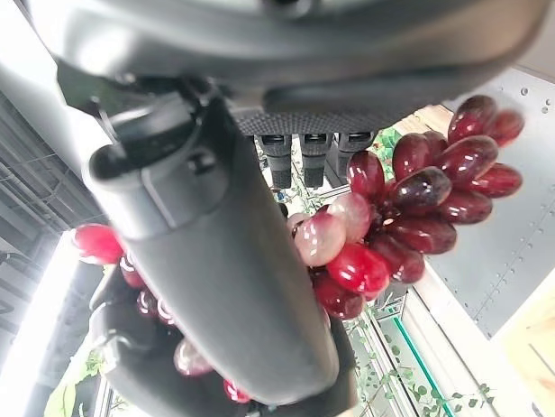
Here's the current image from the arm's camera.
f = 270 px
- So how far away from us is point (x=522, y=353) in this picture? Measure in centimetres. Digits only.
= 48.3
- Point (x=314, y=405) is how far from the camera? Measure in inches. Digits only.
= 5.6
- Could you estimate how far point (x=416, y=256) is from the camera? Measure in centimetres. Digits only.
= 10.4
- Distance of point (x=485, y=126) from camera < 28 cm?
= Yes
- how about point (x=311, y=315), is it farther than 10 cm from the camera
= No
